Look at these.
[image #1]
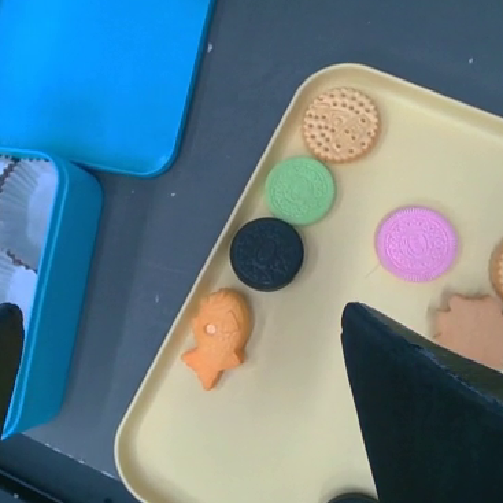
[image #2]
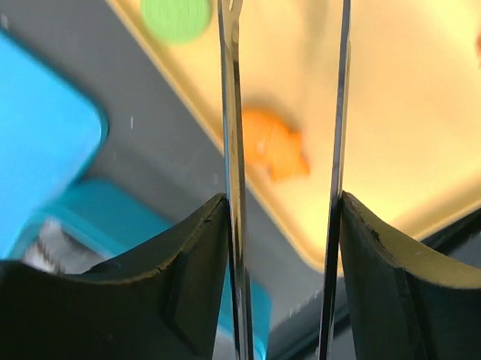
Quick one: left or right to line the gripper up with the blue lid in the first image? Left.
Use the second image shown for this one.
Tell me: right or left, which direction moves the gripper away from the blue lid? Right.
